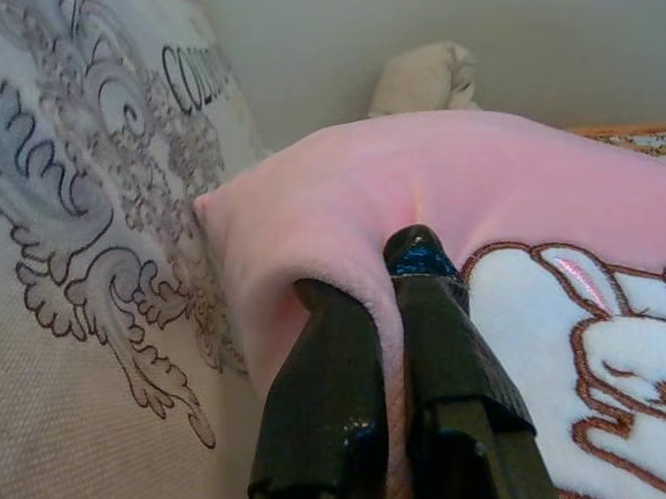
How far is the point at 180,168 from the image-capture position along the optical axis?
0.378 metres

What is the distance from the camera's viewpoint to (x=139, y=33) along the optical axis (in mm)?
368

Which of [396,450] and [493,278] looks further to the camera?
[493,278]

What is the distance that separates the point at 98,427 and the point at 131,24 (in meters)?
0.308

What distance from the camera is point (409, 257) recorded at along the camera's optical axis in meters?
0.102

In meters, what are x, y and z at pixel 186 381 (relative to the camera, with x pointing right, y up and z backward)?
(-0.076, -0.069, -0.246)

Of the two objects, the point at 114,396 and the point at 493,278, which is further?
the point at 114,396

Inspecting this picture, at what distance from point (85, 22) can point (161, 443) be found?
237mm

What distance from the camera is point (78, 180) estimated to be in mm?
205

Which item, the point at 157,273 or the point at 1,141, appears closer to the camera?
the point at 1,141

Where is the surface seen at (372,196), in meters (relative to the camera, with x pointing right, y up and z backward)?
(0.011, 0.014, -0.124)

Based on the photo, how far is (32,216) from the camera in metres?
0.167

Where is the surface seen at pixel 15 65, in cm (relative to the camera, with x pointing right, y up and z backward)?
(-12.8, 7.4, -18.7)

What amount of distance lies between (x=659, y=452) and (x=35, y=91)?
0.238 m

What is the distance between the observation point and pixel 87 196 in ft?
0.684

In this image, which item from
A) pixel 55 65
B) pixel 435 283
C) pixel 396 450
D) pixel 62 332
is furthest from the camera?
pixel 55 65

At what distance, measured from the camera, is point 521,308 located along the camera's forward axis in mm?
109

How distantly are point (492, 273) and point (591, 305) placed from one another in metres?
0.025

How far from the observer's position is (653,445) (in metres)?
0.086

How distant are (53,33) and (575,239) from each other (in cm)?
25.1

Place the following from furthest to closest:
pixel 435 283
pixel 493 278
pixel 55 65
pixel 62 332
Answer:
pixel 55 65, pixel 62 332, pixel 493 278, pixel 435 283

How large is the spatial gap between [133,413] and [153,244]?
0.104 meters

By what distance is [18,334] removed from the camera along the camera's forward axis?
14.3 centimetres
